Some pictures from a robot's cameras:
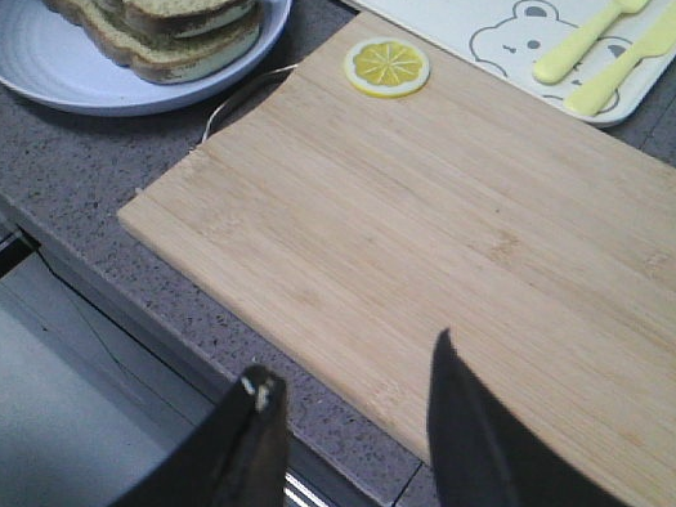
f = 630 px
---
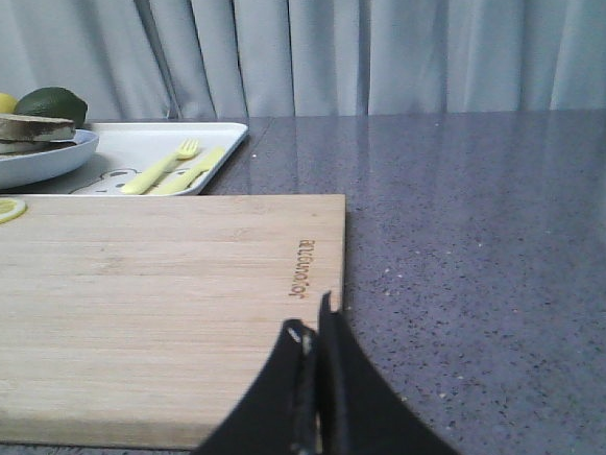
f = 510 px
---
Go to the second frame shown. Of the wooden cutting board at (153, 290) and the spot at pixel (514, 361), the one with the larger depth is the wooden cutting board at (153, 290).
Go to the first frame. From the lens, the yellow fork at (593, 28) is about 46.6cm away.
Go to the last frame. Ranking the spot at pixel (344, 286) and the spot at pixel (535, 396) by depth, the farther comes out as the spot at pixel (344, 286).
